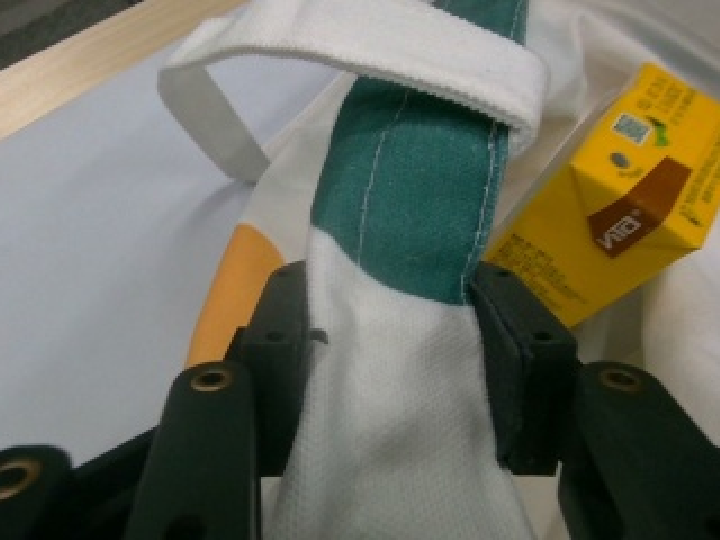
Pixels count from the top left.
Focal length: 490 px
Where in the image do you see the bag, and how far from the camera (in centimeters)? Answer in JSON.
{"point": [394, 372], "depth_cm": 8.9}
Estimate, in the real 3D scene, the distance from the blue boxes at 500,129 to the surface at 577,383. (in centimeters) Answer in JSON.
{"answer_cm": null}
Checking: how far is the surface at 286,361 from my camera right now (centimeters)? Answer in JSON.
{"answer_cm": 7.6}
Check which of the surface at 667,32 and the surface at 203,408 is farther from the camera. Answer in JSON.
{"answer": "surface at 667,32"}
